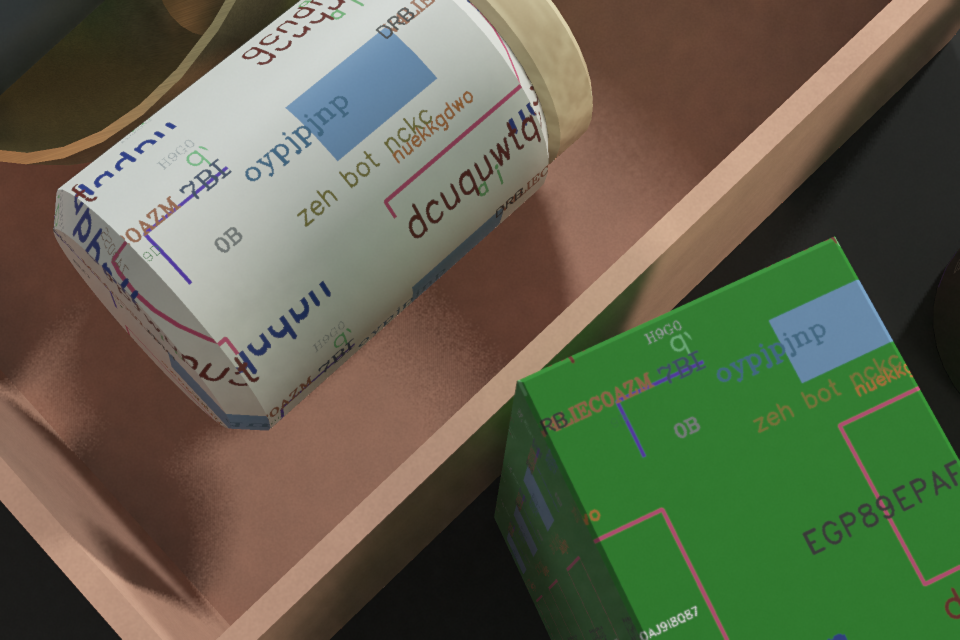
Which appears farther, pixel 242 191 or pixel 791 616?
pixel 242 191

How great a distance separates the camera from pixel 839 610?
20.4 centimetres

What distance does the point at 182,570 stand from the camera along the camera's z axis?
1.296ft

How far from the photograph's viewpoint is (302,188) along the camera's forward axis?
10.84 inches

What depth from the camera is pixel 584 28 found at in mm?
440

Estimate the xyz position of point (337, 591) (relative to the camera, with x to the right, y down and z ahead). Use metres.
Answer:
(-0.034, 0.064, 0.318)

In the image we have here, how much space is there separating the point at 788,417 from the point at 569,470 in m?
0.036

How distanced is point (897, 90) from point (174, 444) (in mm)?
254

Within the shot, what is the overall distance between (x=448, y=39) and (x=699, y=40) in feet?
0.566

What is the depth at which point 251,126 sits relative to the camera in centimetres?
27.8

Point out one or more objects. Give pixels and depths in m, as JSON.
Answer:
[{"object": "jar", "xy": [320, 187], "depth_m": 0.277}]

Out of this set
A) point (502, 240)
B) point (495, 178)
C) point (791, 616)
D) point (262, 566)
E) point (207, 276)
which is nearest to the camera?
point (791, 616)

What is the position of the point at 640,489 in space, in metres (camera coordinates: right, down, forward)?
(0.025, 0.026, 0.208)

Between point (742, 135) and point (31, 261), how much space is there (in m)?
0.227

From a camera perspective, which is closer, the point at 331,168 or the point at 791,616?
the point at 791,616

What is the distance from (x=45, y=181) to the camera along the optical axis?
0.425 meters

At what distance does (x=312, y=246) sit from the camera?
0.907 ft

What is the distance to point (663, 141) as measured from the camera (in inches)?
16.94
